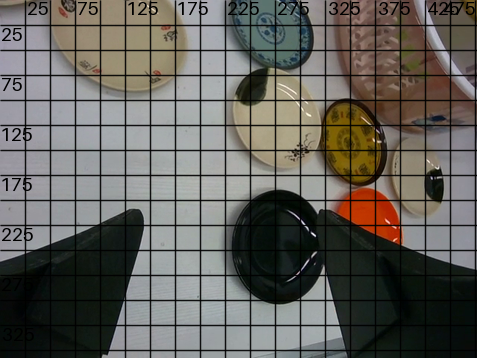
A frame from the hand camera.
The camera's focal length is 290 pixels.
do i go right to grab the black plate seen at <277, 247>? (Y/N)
Y

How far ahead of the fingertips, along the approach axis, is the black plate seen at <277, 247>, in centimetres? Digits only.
10.1

